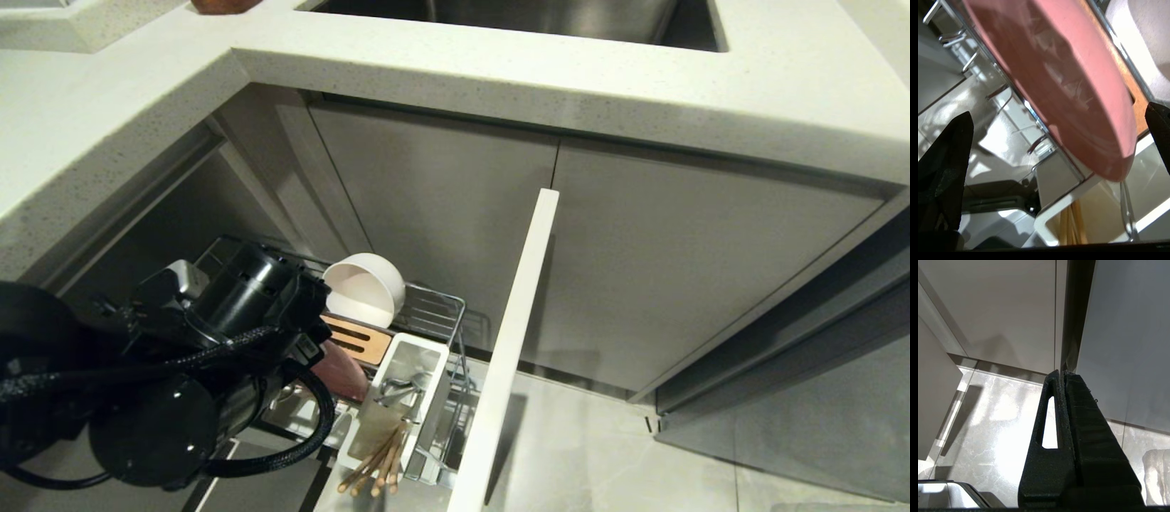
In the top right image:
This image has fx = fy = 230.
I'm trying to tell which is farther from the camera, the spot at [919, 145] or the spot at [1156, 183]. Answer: The spot at [919, 145].
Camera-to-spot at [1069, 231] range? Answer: Around 0.223 meters.
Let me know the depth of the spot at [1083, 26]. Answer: Around 0.103 meters.
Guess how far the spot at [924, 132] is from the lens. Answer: Around 0.788 meters.
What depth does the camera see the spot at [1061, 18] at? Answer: Around 0.098 meters.
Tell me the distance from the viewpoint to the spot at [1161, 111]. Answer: Around 0.115 meters.
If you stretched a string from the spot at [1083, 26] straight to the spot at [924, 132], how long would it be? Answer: Around 0.812 meters.
